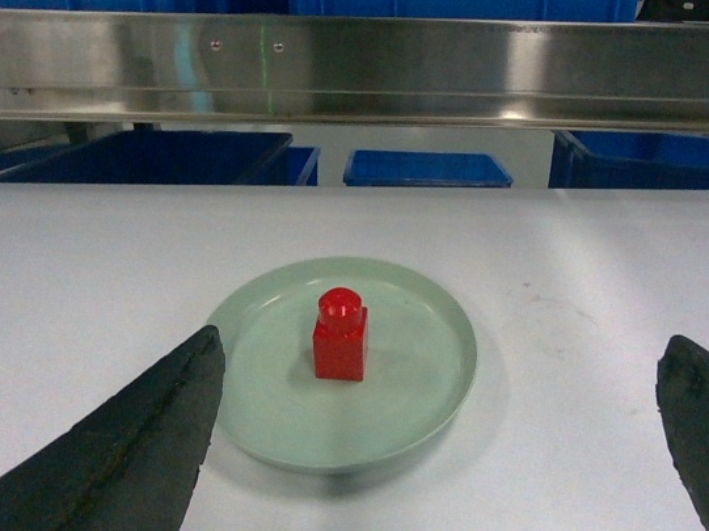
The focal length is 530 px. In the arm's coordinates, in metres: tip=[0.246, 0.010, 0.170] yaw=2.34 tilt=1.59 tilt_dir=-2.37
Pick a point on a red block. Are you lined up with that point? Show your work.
Red block: at (342, 334)
Where the gripper would land if lowered straight down: below the image
Offset right in the image: about -0.037 m
Offset up in the image: about 0.167 m
Image right, in the arm's axes = (cos(yaw), sin(yaw)) = (cos(2.34), sin(2.34)) = (-0.696, 0.718)
Image up, in the arm's axes = (-sin(yaw), cos(yaw)) = (-0.718, -0.696)
Move = offset right * image right + offset up * image up = -0.037 * (-0.696, 0.718) + 0.167 * (-0.718, -0.696) = (-0.094, -0.143) m
Target = tip + move = (0.246, 0.010) + (-0.094, -0.143) = (0.152, -0.133) m
Distance to move = sqrt((-0.094)^2 + (-0.143)^2) = 0.171 m
Lined up (within 0.02 m)? 0.171 >= 0.02, so no
